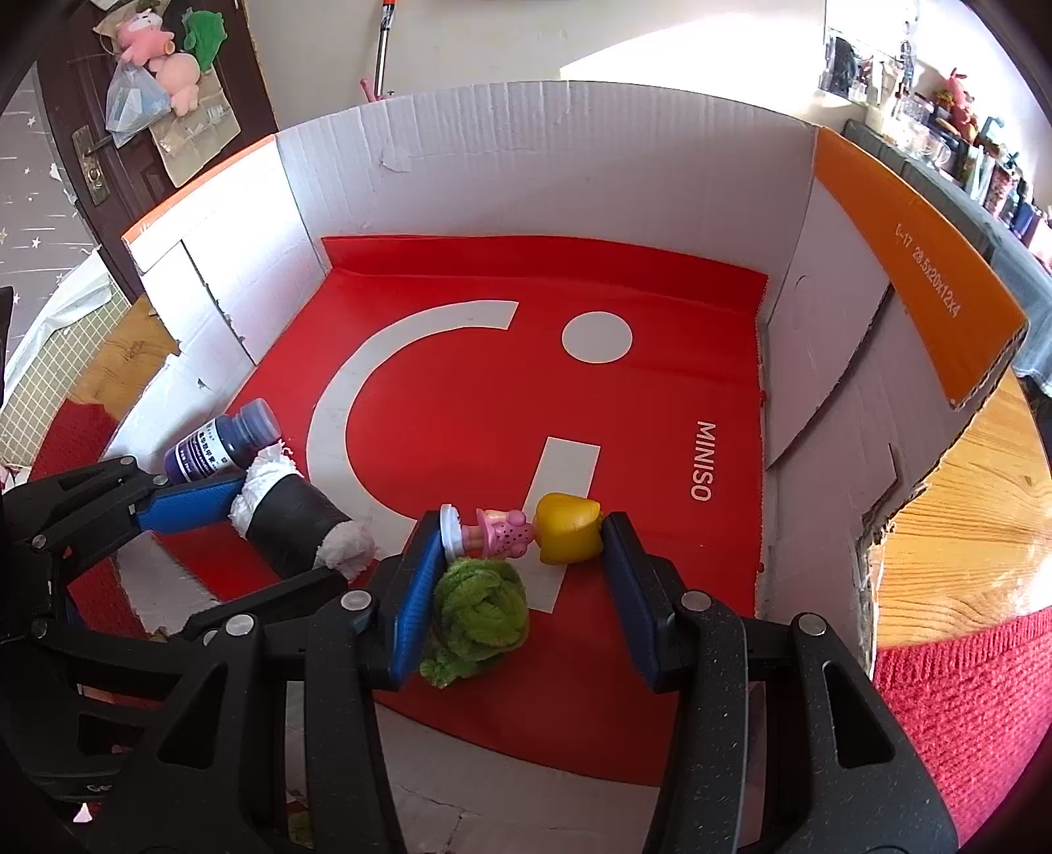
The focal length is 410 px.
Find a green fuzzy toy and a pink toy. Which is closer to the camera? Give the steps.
Green fuzzy toy: at (480, 621), depth ≈ 8.9 cm
Pink toy: at (502, 535), depth ≈ 11.2 cm
Depths: 8.9 < 11.2
Answer: green fuzzy toy
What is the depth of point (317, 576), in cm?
10.3
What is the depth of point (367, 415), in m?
0.17
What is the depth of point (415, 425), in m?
0.17
